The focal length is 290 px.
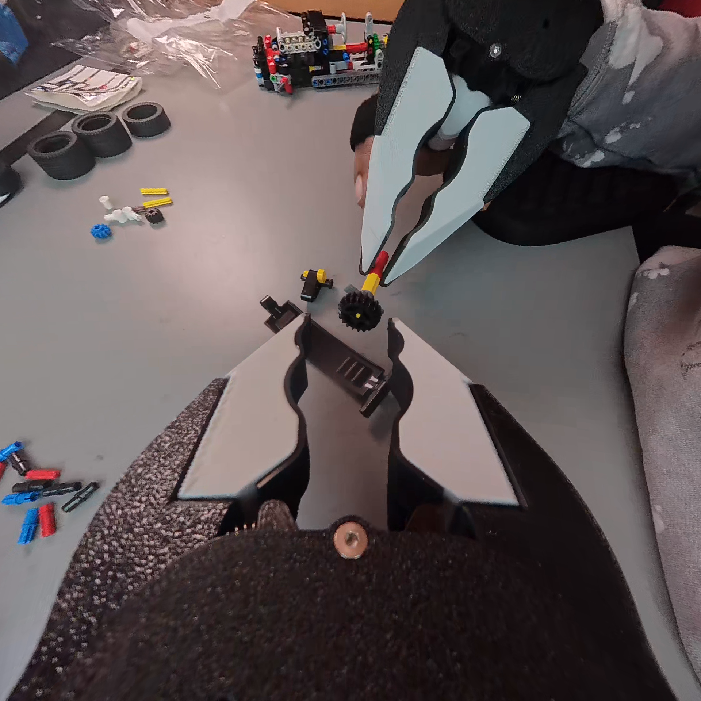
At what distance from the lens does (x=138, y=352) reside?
0.198m

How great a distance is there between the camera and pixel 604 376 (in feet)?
0.615

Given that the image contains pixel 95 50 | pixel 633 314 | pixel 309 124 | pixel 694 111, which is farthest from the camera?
pixel 95 50

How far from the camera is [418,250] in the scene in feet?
0.515

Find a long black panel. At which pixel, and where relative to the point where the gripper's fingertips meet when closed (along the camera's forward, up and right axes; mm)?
(337, 360), offset (39, -21, -8)

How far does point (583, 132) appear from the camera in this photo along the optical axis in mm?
239

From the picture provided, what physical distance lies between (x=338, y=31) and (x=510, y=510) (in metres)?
0.464

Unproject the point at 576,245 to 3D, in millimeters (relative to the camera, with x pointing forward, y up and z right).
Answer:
(240, 86, 184)

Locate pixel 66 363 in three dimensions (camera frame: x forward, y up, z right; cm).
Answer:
(19.4, -0.9, -18.8)

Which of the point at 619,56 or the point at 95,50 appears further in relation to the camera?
the point at 95,50

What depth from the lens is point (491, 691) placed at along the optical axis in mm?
37

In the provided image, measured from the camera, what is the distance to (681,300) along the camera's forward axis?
0.587 feet

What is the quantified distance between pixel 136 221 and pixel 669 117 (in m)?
0.427

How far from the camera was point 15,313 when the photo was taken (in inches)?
8.36

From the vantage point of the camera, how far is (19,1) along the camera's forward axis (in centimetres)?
33.9

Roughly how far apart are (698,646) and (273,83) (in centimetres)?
54.2

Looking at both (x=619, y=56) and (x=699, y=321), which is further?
(x=619, y=56)

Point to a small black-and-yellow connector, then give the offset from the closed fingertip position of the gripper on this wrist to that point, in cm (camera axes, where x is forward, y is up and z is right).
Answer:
(315,283), offset (5.4, 3.3, -2.5)

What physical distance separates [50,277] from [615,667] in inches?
13.47
